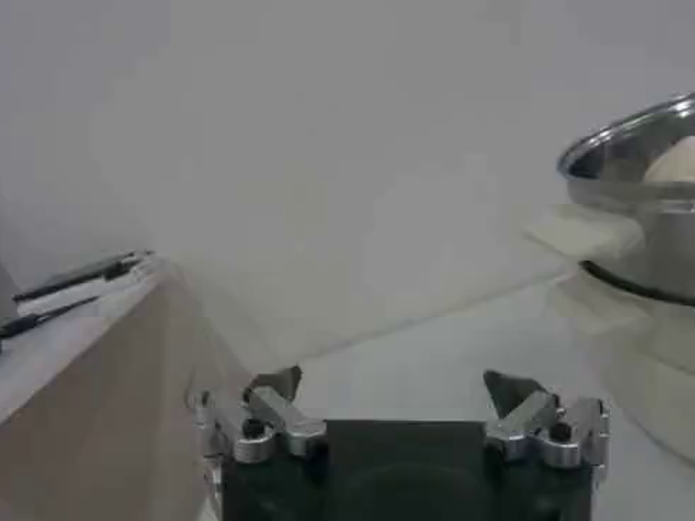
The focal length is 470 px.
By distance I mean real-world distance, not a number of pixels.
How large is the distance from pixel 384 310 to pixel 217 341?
25.5 cm

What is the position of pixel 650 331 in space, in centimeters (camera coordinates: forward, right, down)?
(29.3, 19.8, 4.7)

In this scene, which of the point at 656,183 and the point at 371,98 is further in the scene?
the point at 371,98

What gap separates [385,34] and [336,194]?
213mm

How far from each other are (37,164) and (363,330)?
0.494 m

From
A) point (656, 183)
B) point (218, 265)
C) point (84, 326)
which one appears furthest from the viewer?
point (218, 265)

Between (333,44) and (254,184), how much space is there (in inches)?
8.18

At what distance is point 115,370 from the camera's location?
678mm

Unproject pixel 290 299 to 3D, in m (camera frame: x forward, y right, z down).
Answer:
(0.691, -0.082, 0.057)

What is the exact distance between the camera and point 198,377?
0.727m

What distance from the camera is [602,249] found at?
0.272 meters

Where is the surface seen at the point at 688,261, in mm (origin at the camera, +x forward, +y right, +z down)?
(247, 189, 0)

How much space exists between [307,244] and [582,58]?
44.3 centimetres

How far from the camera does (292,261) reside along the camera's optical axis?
0.673m

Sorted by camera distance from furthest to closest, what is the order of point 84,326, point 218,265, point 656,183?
1. point 218,265
2. point 84,326
3. point 656,183

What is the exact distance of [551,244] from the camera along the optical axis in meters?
0.296

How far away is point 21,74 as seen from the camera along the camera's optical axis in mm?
595

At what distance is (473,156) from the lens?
0.634 metres

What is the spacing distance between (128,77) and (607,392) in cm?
65.0

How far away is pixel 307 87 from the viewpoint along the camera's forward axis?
604 mm

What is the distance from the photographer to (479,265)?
2.227ft

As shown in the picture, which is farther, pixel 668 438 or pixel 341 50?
pixel 341 50

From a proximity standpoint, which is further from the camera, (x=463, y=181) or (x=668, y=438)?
(x=463, y=181)
